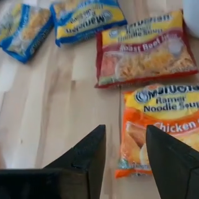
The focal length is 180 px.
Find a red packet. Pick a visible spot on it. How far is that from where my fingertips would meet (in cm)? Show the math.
Where the fingertips would meet: pixel (126, 132), depth ≈ 11.0 cm
Red packet: pixel (144, 50), depth ≈ 25.3 cm
Ahead = object depth − fingertip depth = 25.3 − 11.0 = 14.3 cm
Right of the fingertips ≈ 3.9 cm
Down from the fingertips ≈ -9.1 cm
Distance = √(ahead² + right² + down²) = √(14.3² + 3.9² + (-9.1)²) = 17.4 cm
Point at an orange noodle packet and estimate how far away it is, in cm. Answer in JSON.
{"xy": [183, 127], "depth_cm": 19.6}
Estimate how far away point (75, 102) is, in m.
0.287
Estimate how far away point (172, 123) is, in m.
0.202
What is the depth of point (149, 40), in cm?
25.8
